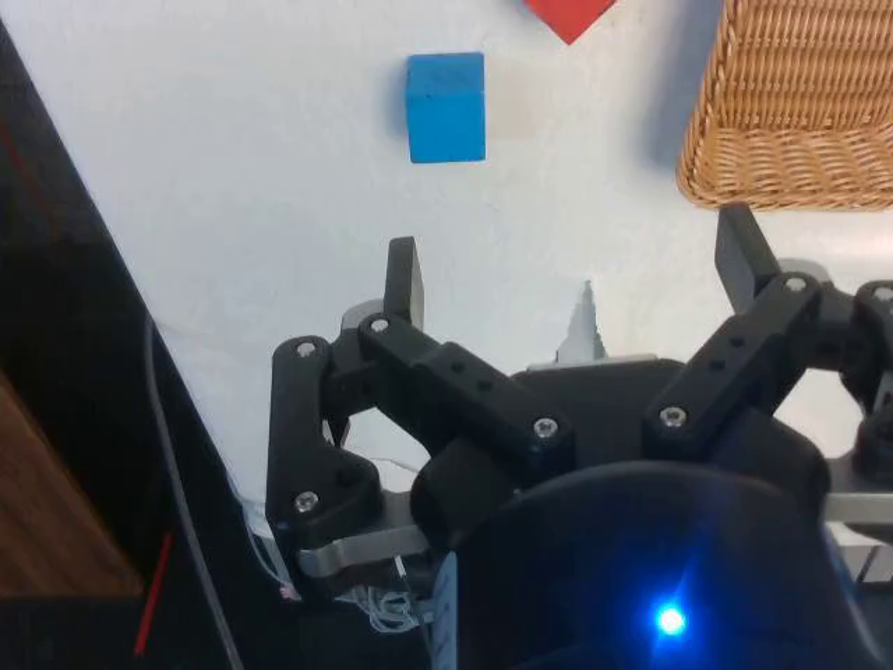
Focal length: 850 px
Width across the blue block at column 444, row 83, please. Round it.
2 inches
what depth is the basket at column 791, row 122 at
Round it.
22 inches
Camera distance of the blue block at column 444, row 83? Round it.
21 inches
Roughly how far is the blue block at column 444, row 83 from the basket at column 791, row 122 in the actual scene? Round it.
9 inches
